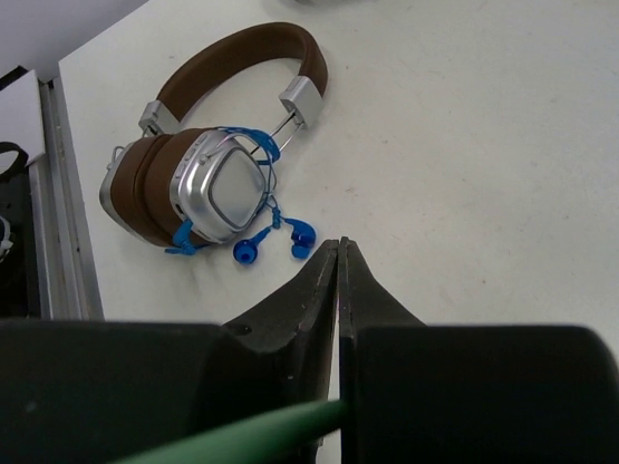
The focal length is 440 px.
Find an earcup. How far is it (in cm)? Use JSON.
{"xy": [129, 179], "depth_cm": 27.7}
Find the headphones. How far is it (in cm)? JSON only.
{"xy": [186, 190], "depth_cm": 26.6}
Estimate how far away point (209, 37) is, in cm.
47.8
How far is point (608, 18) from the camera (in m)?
0.314
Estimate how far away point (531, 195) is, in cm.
26.4
